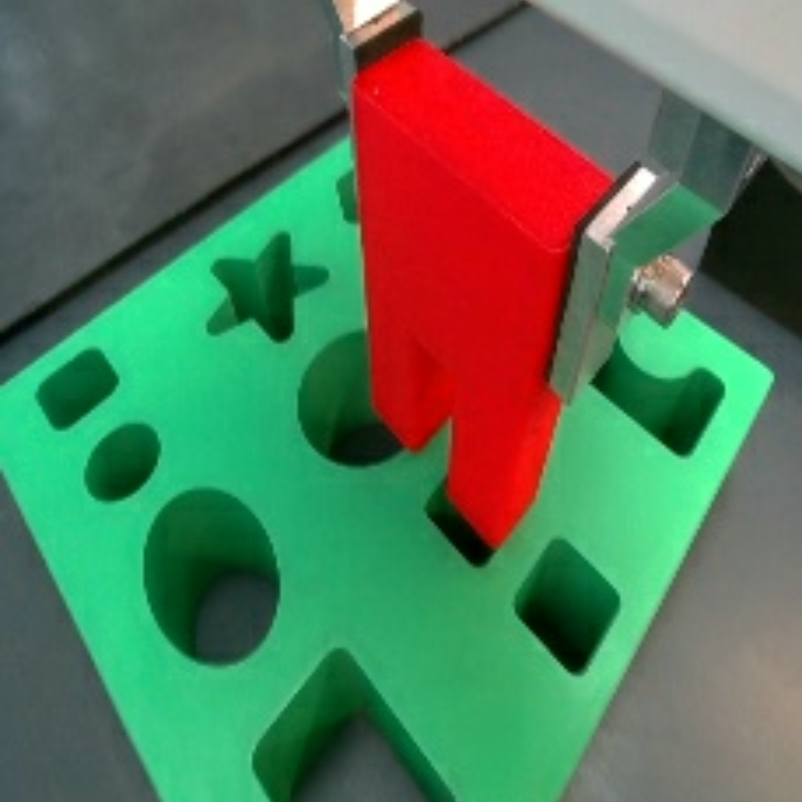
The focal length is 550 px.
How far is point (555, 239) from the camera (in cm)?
10.8
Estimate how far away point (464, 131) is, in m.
0.124
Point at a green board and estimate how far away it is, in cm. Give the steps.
Position in the image: (215, 422)
Edge pixels: (36, 364), (626, 664)
Span in the image = sqrt((626 - 36)^2 + (664 - 364)^2) = 662 px
True span ≈ 24.1 cm
Distance from the camera = focal length * true span / span in the image = 550 * 24.1 / 662 = 20.0 cm
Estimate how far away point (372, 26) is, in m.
0.135
